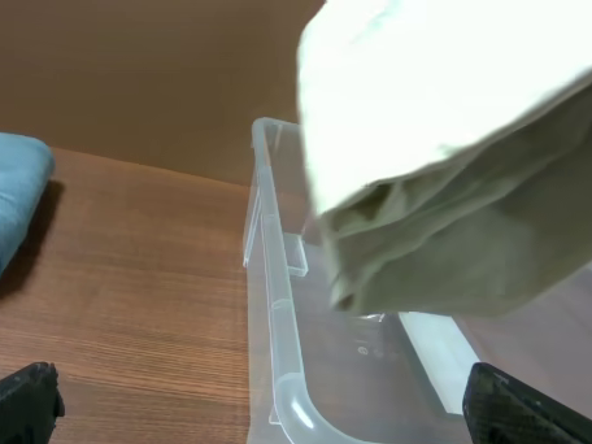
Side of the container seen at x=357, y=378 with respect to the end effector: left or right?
My answer: right.
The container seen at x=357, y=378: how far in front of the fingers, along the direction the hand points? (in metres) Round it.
0.19 m or so.
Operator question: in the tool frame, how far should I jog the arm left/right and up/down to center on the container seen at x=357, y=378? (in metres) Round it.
It's 0.07 m to the right and 0.18 m down.
